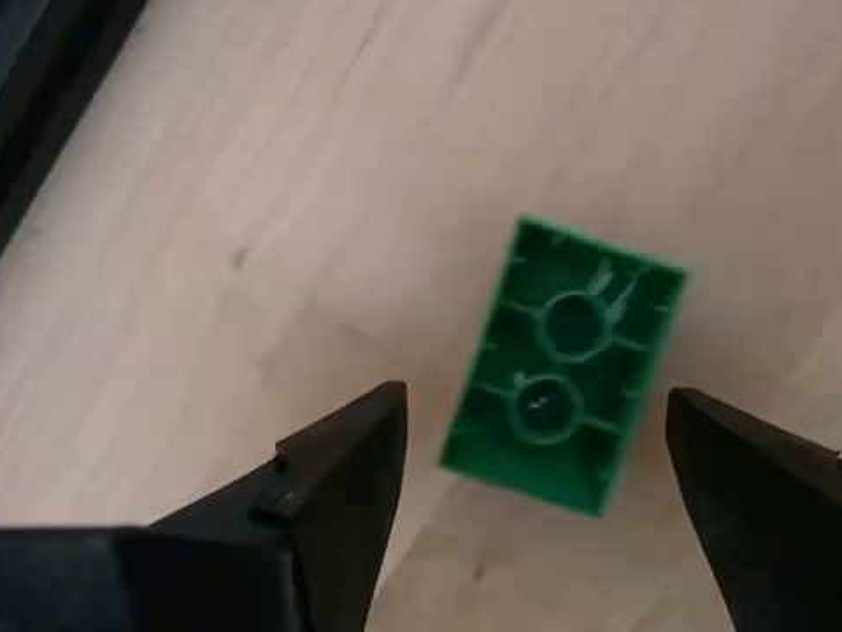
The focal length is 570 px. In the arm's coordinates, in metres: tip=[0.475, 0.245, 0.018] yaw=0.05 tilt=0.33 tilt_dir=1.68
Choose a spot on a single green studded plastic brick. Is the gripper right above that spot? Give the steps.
Single green studded plastic brick: at (567, 366)
Where the gripper would land: (540, 413)
Error right in the image ≈ 0.005 m
Error up in the image ≈ 0.010 m
Image right, in the arm's axes = (cos(yaw), sin(yaw)) = (cos(0.05), sin(0.05)) = (0.999, 0.050)
Image up, in the arm's axes = (-sin(yaw), cos(yaw)) = (-0.050, 0.999)
Move = error right × image right + error up × image up = 0.005 × (0.999, 0.050) + 0.010 × (-0.050, 0.999) = (0.004, 0.010) m
Goal = tip + move = (0.475, 0.245) + (0.004, 0.010) = (0.479, 0.255) m
Distance to move = √(0.004² + 0.010²) = 0.011 m
Lined up (within 0.02 m)? 0.011 < 0.02, so yes
